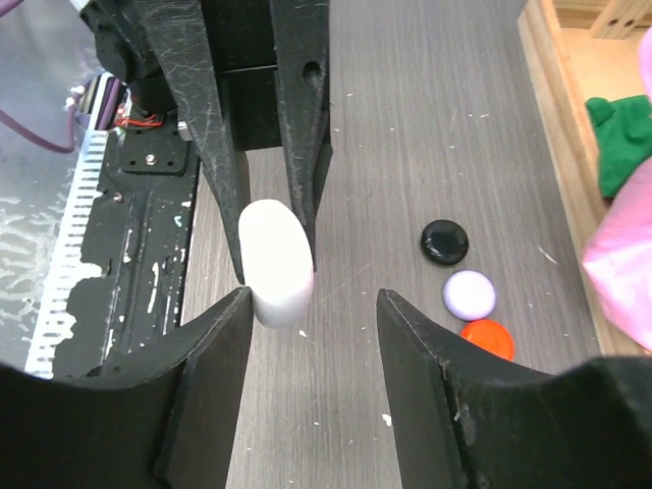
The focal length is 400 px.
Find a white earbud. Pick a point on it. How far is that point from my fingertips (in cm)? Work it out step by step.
Where the fingertips would meet: at (314, 297), depth ~ 14.9 cm
White earbud: at (275, 247), depth ~ 14.3 cm
Forward = object depth - fingertip depth = 14.3 - 14.9 = -0.6 cm
Right of the fingertips ~ -1.4 cm
Down from the fingertips ~ -1.9 cm
Distance = sqrt(forward**2 + right**2 + down**2) = sqrt((-0.6)**2 + (-1.4)**2 + (-1.9)**2) = 2.4 cm
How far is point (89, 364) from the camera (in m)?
0.353
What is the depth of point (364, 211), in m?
0.426
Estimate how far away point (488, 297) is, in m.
0.376
